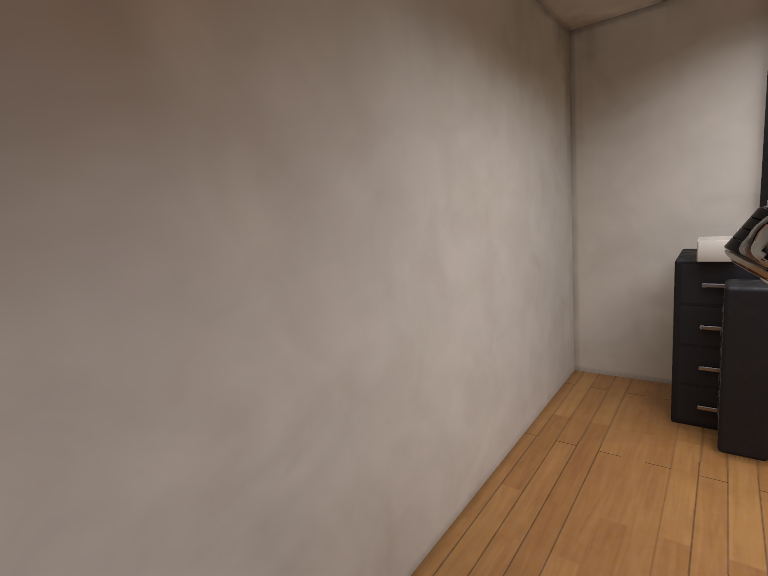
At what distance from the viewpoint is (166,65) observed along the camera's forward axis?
3.132ft

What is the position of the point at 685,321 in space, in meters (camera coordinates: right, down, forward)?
(1.825, 0.203, 2.624)

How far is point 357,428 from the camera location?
1.507 m

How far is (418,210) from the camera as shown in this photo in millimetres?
1758

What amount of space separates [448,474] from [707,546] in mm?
1093

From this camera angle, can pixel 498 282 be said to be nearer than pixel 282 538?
No

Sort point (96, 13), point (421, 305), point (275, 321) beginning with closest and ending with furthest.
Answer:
point (96, 13)
point (275, 321)
point (421, 305)

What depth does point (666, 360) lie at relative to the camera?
3.301 metres

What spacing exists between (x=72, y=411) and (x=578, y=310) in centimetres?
356.8

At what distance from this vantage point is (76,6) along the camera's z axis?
82.0cm

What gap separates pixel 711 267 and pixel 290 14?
2582 millimetres

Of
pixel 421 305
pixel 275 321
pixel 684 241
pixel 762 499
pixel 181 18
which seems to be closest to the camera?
pixel 181 18

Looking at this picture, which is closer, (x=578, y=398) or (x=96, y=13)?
(x=96, y=13)

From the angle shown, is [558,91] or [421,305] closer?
[421,305]

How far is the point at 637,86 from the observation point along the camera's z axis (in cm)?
307.7

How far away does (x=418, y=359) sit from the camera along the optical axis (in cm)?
179.7

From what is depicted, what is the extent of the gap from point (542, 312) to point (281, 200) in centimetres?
231.9

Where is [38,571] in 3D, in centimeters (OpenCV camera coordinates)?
(-64.2, 52.7, 80.5)

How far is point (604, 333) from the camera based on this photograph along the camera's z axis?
3.535m

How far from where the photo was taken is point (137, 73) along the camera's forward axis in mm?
909

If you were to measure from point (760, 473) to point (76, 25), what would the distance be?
322.6 centimetres

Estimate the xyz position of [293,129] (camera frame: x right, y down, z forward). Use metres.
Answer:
(-0.259, -0.453, 1.239)

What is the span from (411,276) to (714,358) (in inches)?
81.99
